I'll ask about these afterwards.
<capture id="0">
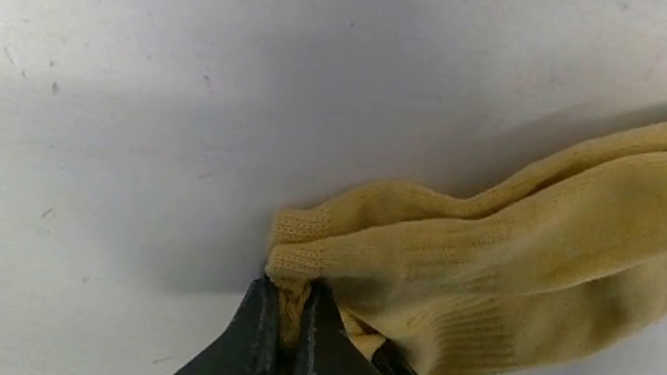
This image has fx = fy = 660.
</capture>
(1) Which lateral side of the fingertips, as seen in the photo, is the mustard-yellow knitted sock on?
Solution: right
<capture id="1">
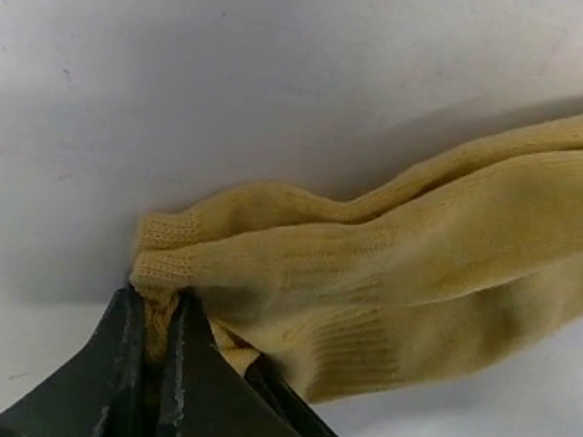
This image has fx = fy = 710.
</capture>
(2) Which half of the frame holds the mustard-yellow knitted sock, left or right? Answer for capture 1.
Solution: right
